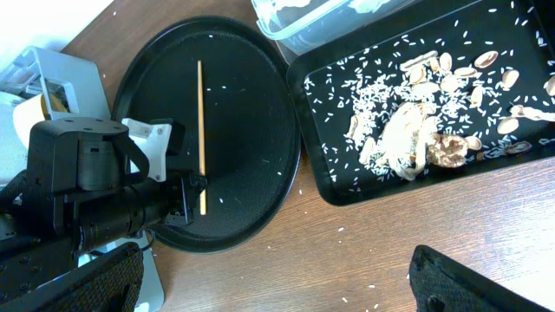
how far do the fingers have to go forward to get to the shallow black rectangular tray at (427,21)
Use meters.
0.284
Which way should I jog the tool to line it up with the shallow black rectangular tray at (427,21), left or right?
right
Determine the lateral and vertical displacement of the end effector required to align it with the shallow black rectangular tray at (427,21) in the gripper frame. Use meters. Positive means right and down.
0.172, -0.078
